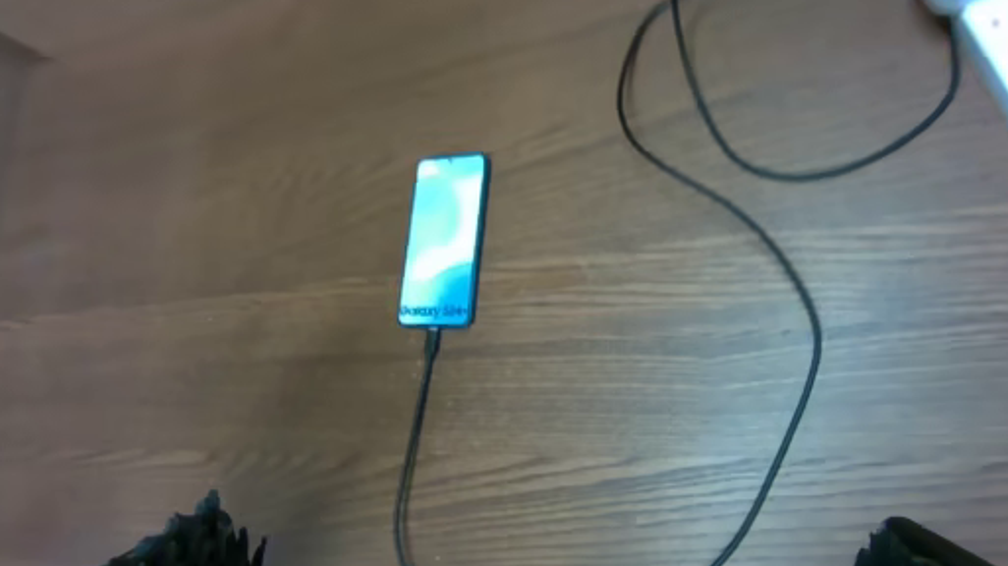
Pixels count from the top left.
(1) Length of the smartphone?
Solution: Maybe 157 mm.
